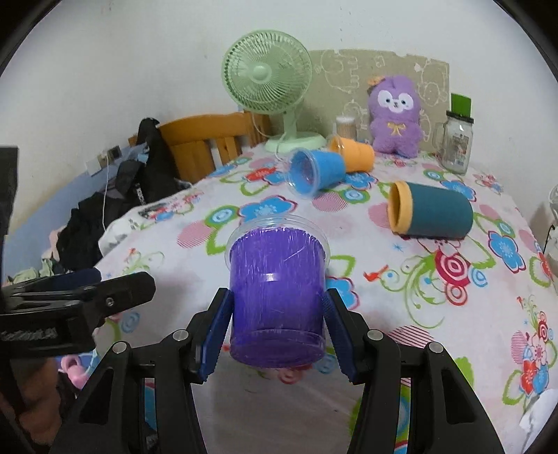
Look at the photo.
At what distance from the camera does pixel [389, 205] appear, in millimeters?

Maybe 256 millimeters.

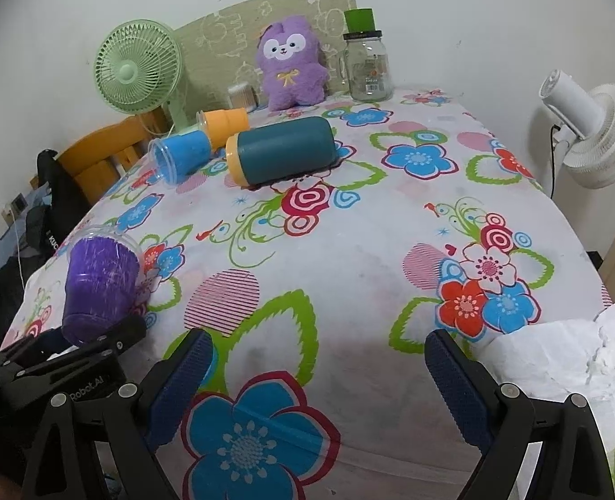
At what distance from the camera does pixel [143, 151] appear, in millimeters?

Maybe 736 millimeters.

